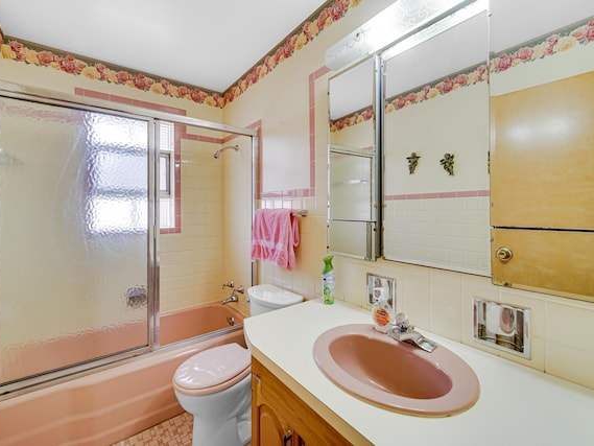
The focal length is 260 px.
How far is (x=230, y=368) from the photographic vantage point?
53.9 inches

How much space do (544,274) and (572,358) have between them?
225mm

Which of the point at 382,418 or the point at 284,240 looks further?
the point at 284,240

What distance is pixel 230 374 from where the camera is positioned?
1.31 m

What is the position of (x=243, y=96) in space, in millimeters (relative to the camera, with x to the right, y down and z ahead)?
(-454, -1084, 2257)

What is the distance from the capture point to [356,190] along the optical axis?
1.26 meters

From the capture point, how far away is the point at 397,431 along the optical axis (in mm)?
536

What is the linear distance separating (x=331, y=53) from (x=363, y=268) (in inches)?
42.4

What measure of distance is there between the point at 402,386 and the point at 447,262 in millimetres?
448

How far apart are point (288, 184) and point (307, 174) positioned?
0.69ft

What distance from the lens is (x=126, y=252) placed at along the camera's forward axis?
5.31 feet

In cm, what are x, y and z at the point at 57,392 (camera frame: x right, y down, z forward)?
(-119, 84, 133)

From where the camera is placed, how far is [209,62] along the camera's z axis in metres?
2.05

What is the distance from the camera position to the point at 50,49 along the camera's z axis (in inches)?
74.6

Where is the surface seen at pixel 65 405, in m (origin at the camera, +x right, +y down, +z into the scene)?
(-1.17, 0.92, 1.35)

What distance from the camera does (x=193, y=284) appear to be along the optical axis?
96.2 inches

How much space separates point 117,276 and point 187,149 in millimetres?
1251

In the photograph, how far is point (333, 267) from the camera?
1367 mm

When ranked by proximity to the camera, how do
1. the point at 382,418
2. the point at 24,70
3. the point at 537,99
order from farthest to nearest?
the point at 24,70
the point at 537,99
the point at 382,418

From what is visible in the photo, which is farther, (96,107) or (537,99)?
(96,107)

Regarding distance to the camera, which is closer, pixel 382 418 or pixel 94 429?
pixel 382 418

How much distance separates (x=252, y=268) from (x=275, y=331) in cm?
121

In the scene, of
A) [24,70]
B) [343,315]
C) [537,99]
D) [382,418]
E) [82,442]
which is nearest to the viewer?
[382,418]
